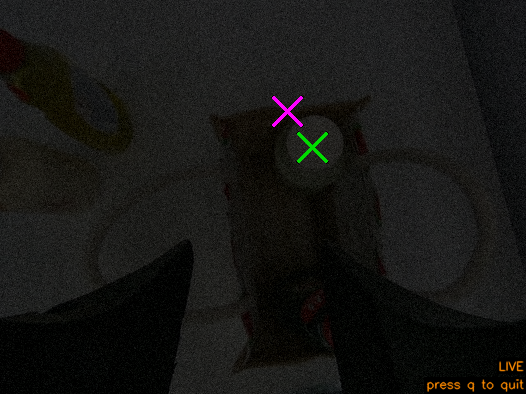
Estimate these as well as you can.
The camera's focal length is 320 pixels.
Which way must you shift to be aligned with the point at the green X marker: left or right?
right

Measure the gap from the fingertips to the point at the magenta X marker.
16.0cm

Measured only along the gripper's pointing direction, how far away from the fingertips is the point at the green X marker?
12.6cm

